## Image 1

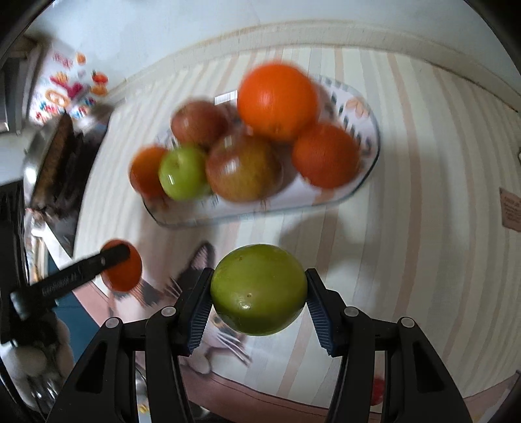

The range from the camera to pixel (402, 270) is 139 mm.
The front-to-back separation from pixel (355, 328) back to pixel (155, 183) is 128 mm.
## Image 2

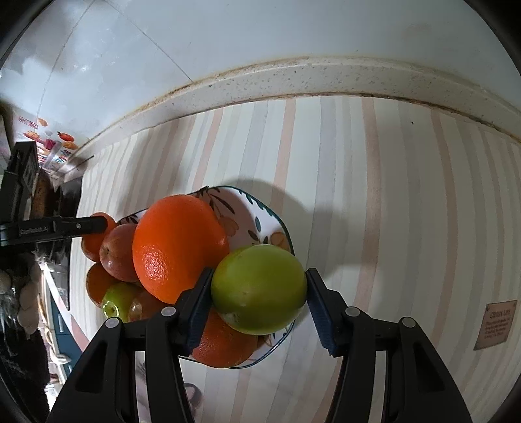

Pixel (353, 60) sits 130 mm from the camera.
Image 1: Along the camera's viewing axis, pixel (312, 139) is 124 mm out.
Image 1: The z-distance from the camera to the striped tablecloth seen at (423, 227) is 137 mm.
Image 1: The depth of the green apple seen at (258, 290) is 84 mm.
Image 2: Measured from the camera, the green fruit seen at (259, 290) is 84 mm away.
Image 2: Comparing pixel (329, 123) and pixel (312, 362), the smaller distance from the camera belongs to pixel (312, 362).
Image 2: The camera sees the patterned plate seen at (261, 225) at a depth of 156 mm.
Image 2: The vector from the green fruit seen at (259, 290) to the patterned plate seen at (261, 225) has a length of 77 mm.
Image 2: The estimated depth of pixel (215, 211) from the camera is 179 mm.
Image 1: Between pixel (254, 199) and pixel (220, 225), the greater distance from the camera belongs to pixel (220, 225).
